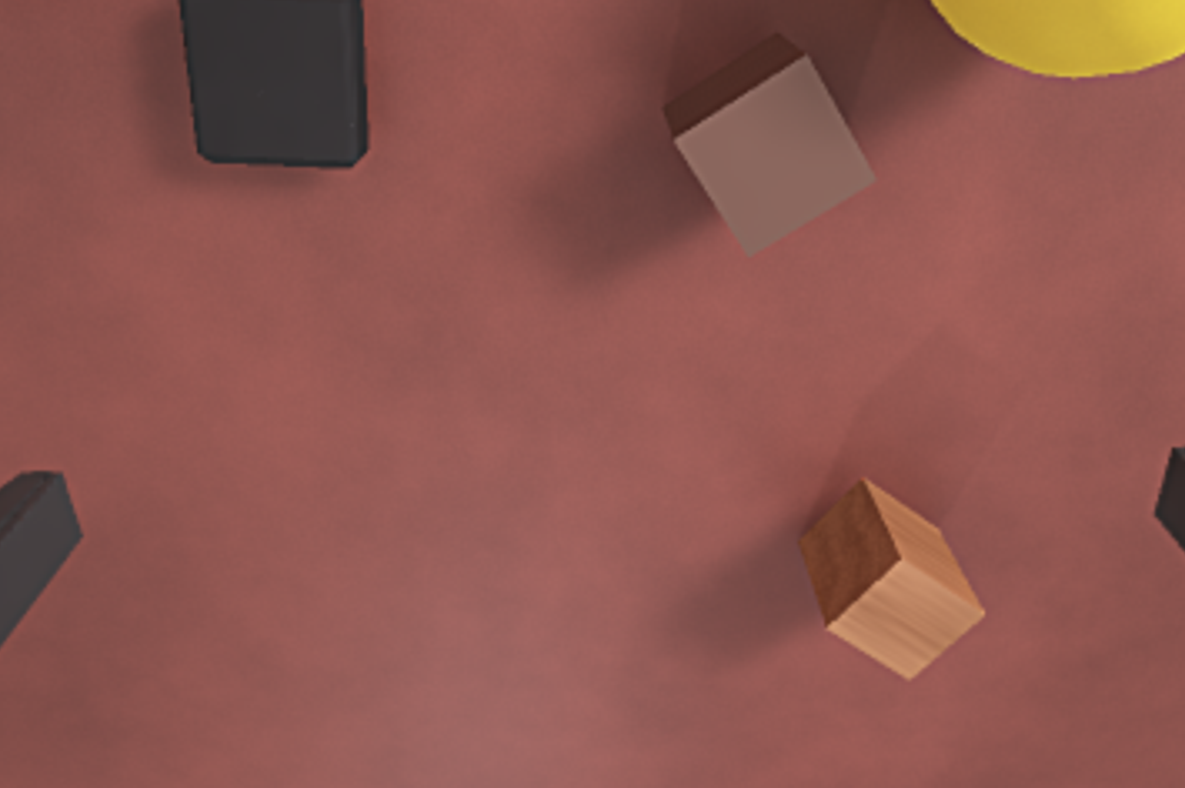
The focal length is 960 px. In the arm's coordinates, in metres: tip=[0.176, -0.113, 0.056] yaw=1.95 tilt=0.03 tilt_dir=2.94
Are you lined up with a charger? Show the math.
Charger: pixel (275, 58)
Spot straight below the gripper: (593, 139)
Gap right in the picture ≈ -0.067 m
Gap up in the picture ≈ 0.023 m
Picture right, in the arm's axes = (cos(yaw), sin(yaw)) = (cos(1.95), sin(1.95)) = (-0.370, 0.929)
Picture up, in the arm's axes = (-sin(yaw), cos(yaw)) = (-0.929, -0.370)
Move = gap right × picture right + gap up × picture up = -0.067 × (-0.370, 0.929) + 0.023 × (-0.929, -0.370) = (0.003, -0.071) m
New position = tip + move = (0.176, -0.113) + (0.003, -0.071) = (0.179, -0.184) m
Length of the move = √(0.003² + (-0.071)²) = 0.071 m
Lined up (within 0.02 m)? 0.071 ≥ 0.02, so no
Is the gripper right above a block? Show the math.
Block: pixel (769, 141)
Spot straight below the gripper: (593, 139)
Gap right in the picture ≈ 0.035 m
Gap up in the picture ≈ 0.006 m
Picture right, in the arm's axes = (cos(yaw), sin(yaw)) = (cos(1.95), sin(1.95)) = (-0.370, 0.929)
Picture up, in the arm's axes = (-sin(yaw), cos(yaw)) = (-0.929, -0.370)
Move = gap right × picture right + gap up × picture up = 0.035 × (-0.370, 0.929) + 0.006 × (-0.929, -0.370) = (-0.019, 0.030) m
New position = tip + move = (0.176, -0.113) + (-0.019, 0.030) = (0.157, -0.083) m
Length of the move = √((-0.019)² + 0.030²) = 0.036 m
Lined up (within 0.02 m)? 0.036 ≥ 0.02, so no
